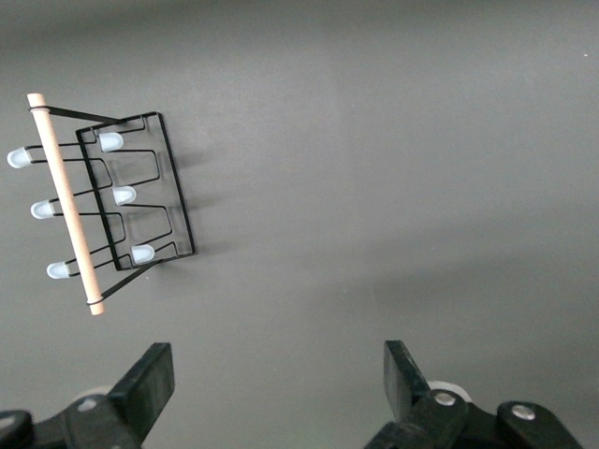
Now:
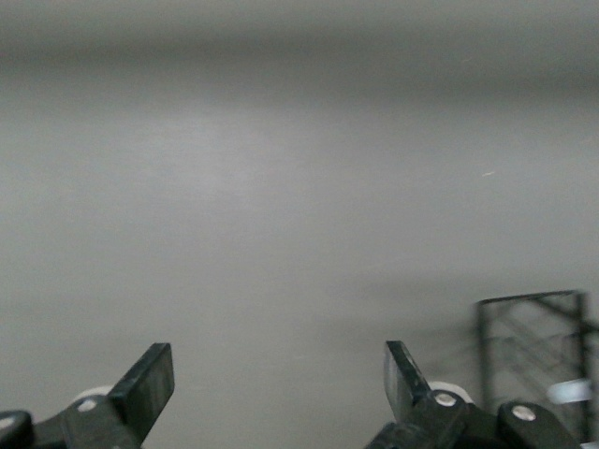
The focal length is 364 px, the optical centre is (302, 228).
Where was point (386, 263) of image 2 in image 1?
[500, 154]
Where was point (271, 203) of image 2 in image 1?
[393, 116]
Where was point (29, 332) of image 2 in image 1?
[188, 271]
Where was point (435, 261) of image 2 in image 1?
[543, 145]
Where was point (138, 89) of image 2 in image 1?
[254, 27]
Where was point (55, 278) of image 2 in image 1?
[204, 218]
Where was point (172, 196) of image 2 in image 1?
[302, 125]
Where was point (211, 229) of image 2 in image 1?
[342, 149]
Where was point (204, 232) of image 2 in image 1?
[335, 153]
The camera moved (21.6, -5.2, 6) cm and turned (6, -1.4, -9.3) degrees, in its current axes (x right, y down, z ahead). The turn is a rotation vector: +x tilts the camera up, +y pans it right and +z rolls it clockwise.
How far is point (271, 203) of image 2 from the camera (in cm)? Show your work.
Match in image 1: (393, 116)
Lens distortion: small
Corrected for the turn = (393, 116) rotated by (-6, 1.4, 9.3) degrees = (414, 172)
Disparity in x = 414 - 271 = 143 px
Pixels from centre = 414 - 302 = 112 px
Depth = (focal length * move right - pixels from centre * move ahead) / disparity = (364 * 21.6 - 112 * 6) / 143 = (7862.4 - 672) / 143 = 7190.4 / 143 = 50.3 cm
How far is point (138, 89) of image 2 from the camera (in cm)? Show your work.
Match in image 1: (254, 27)
Lens distortion: small
Corrected for the turn = (254, 27) rotated by (-6, 1.4, 9.3) degrees = (294, 70)
Disparity in x = 294 - 138 = 156 px
Pixels from centre = 294 - 302 = -8 px
Depth = (focal length * move right - pixels from centre * move ahead) / disparity = (364 * 21.6 - (-8) * 6) / 156 = (7862.4 - (-48)) / 156 = 7910.4 / 156 = 50.7 cm
